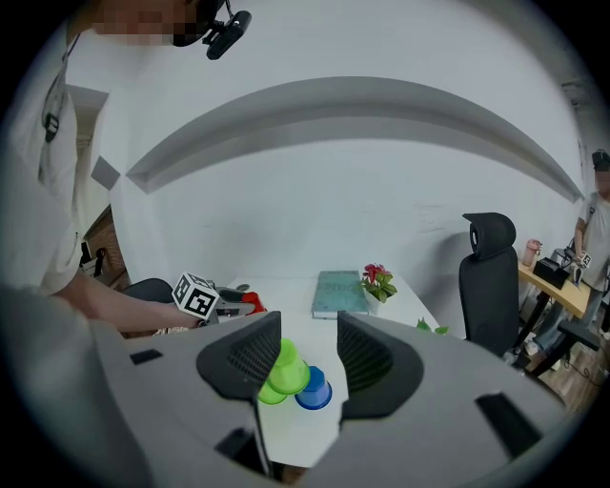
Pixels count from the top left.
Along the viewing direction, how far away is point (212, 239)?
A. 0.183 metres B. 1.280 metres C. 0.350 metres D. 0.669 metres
D
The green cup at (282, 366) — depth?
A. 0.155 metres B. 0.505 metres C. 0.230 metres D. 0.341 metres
A
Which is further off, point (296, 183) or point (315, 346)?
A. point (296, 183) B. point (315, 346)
A
